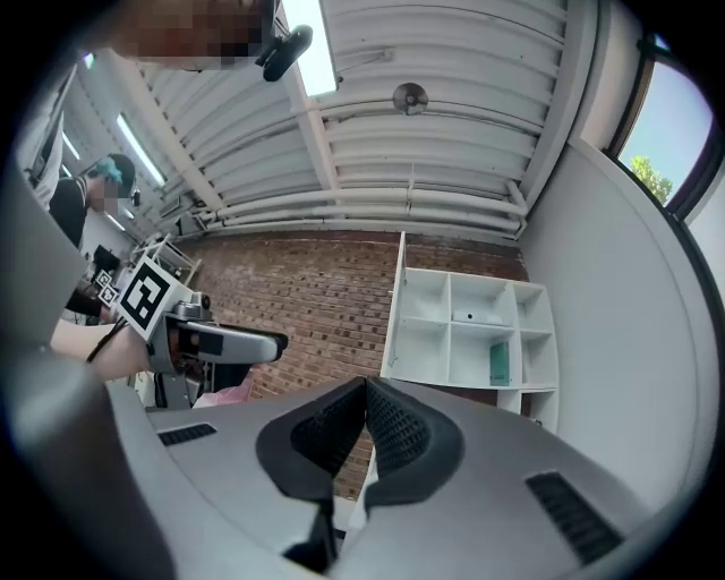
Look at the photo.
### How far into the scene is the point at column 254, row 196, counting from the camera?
Estimated at 83.2 in.

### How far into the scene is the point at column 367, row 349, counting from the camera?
Estimated at 49.3 in.

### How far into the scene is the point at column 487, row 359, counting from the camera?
Estimated at 39.2 in.

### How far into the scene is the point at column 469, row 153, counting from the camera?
Estimated at 47.2 in.

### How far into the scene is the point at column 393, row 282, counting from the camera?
Estimated at 58.8 in.

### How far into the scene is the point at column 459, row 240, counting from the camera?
Estimated at 64.6 in.

